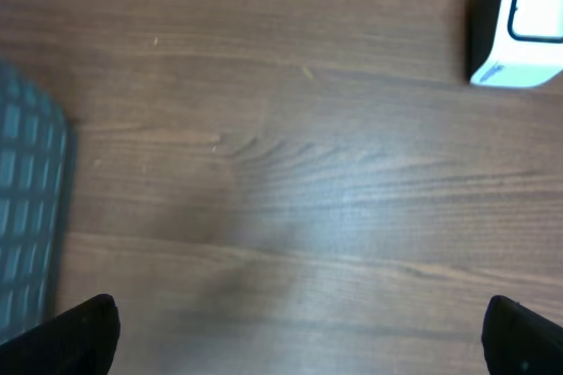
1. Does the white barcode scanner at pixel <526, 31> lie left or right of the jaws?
My answer: right.
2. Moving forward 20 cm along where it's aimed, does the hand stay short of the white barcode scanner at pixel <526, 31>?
yep
